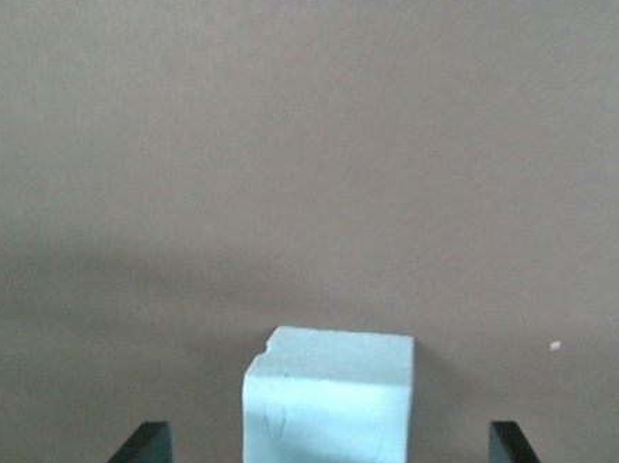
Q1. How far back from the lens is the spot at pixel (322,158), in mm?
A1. 228

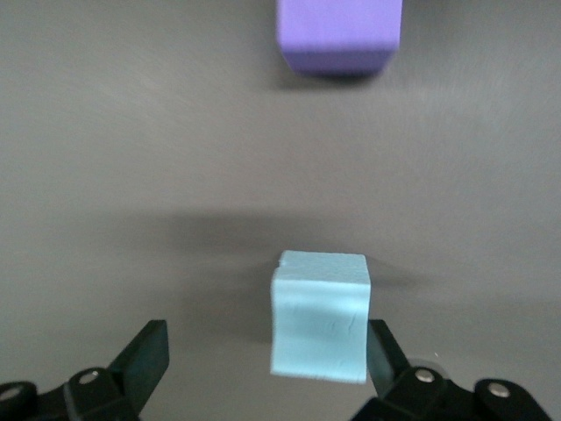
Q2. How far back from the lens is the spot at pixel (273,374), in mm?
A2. 277

